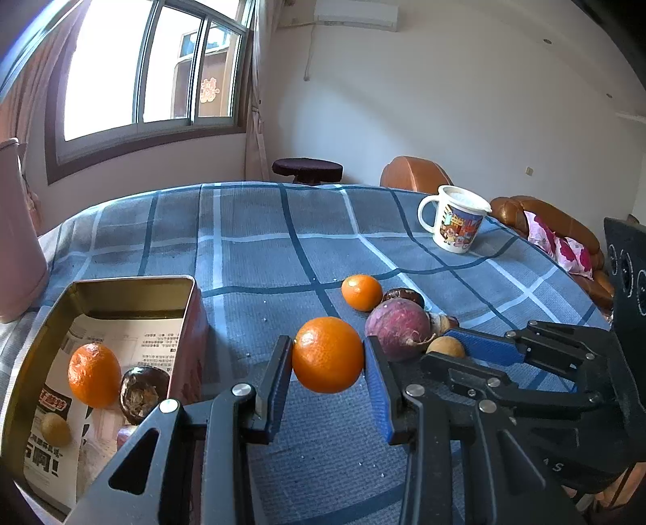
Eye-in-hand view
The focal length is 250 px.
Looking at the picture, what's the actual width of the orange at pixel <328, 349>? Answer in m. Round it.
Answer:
0.03
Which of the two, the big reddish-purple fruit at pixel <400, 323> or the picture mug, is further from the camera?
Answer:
picture mug
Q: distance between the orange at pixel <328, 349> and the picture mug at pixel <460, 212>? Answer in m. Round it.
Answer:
0.35
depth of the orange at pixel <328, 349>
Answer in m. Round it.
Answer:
0.11
